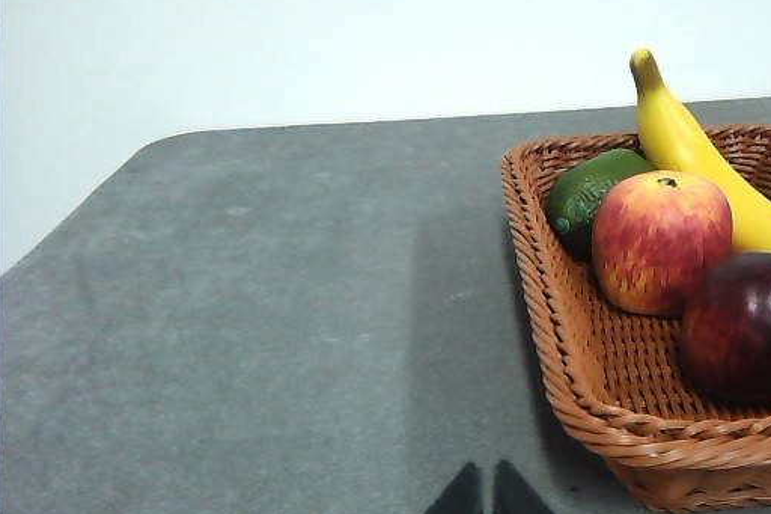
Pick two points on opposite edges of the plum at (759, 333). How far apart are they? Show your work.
Real size ~ 6.2 cm
Endpoints: (753, 403), (766, 253)
Apparent size = sqrt((766 - 753)**2 + (403 - 253)**2) = 151 px
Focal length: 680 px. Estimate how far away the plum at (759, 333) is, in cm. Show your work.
Depth = focal length * real size / apparent size = 680 * 6.2 / 151 = 27.9 cm
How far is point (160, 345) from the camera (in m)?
0.370
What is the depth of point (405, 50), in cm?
66.9
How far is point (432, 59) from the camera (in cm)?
67.6
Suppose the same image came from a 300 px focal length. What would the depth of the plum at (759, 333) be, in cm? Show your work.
Depth = focal length * real size / apparent size = 300 * 6.2 / 151 = 12.3 cm
